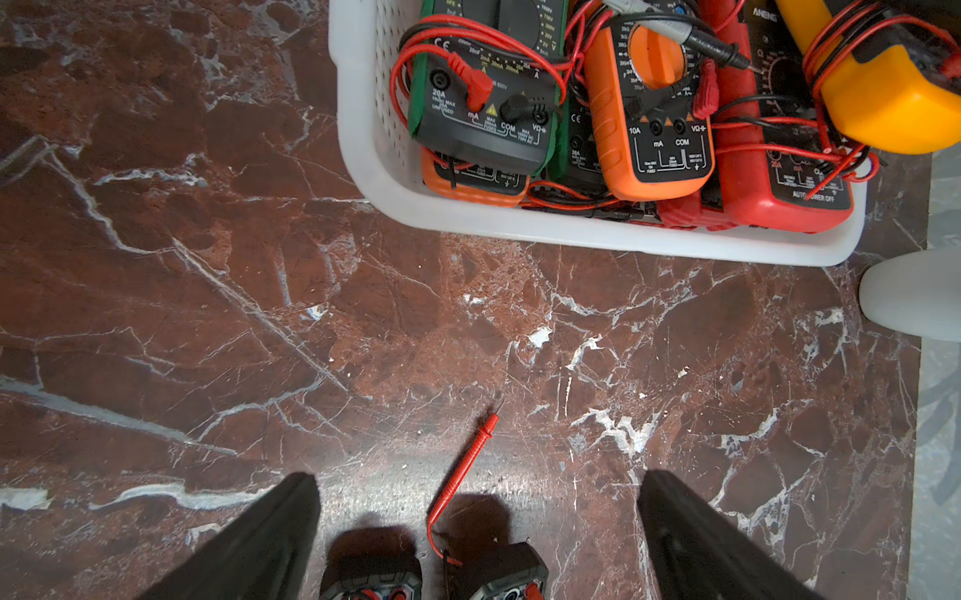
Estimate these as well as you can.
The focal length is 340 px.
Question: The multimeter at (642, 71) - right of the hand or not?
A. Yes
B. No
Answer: A. Yes

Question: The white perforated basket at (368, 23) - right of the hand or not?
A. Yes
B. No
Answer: B. No

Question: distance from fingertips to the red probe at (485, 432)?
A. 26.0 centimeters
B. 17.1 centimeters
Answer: B. 17.1 centimeters

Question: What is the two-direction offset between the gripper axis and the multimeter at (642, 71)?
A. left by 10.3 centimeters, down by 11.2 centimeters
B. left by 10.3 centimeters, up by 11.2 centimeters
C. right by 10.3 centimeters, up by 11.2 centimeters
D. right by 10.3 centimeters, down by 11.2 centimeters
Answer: C. right by 10.3 centimeters, up by 11.2 centimeters

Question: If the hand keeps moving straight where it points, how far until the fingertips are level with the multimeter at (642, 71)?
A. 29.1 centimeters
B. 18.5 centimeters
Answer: B. 18.5 centimeters

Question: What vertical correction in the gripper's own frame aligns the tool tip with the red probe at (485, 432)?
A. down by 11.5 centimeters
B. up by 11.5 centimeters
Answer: A. down by 11.5 centimeters

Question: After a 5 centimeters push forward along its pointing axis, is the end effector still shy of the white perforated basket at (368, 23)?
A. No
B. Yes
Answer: B. Yes

